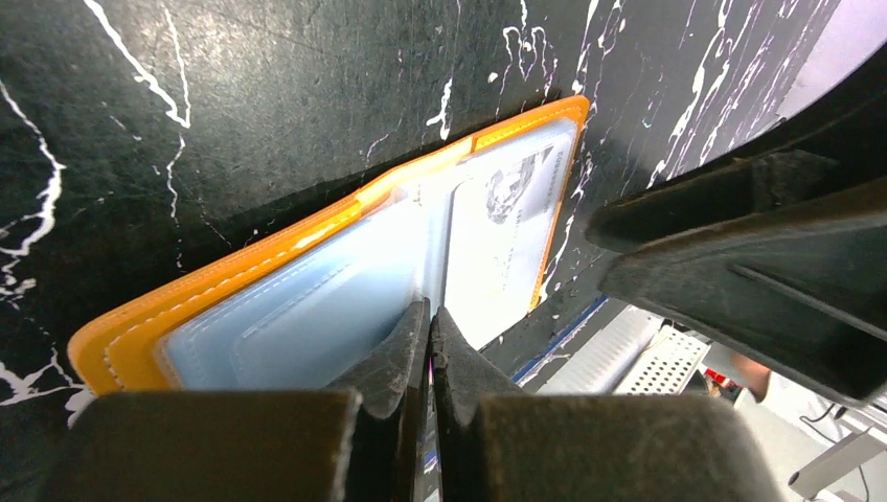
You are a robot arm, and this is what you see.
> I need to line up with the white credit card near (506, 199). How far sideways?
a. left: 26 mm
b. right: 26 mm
b.
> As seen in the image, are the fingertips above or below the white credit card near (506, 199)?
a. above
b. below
b.
